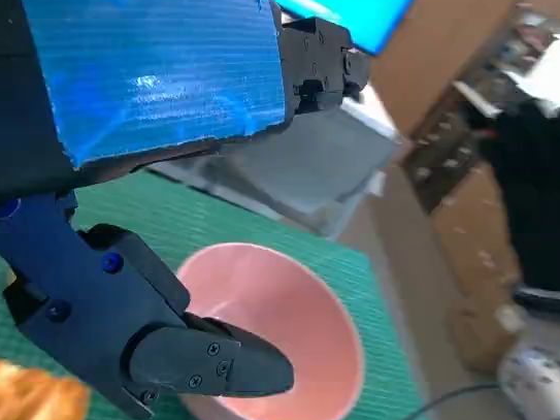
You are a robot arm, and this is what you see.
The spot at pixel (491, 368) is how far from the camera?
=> about 1.865 m
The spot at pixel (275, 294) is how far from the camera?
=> about 0.460 m
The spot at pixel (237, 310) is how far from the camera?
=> about 0.456 m
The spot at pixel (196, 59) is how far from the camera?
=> about 0.066 m
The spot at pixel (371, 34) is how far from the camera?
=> about 1.318 m
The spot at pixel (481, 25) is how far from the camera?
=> about 3.096 m
